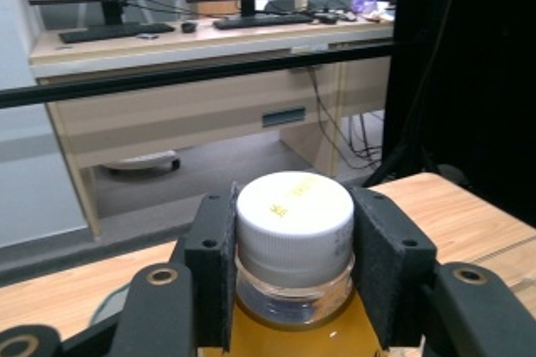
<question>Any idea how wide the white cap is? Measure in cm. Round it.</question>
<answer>3</answer>
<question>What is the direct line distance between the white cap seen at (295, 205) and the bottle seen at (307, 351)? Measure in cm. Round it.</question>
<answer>3</answer>
